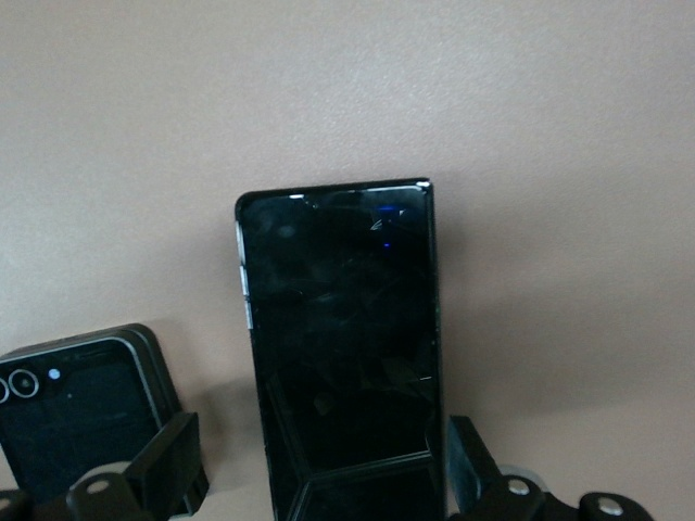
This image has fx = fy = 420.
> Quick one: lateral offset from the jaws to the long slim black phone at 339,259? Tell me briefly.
About 0.6 centimetres to the right.
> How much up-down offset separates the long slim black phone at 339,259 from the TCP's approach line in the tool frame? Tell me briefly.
Should be 6.5 centimetres up.
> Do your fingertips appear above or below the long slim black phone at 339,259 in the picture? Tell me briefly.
In the picture, the fingertips are below the long slim black phone at 339,259.
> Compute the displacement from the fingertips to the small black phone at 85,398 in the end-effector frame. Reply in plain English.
9.6 centimetres to the left, 0.8 centimetres up and 0.3 centimetres forward to reach the small black phone at 85,398.
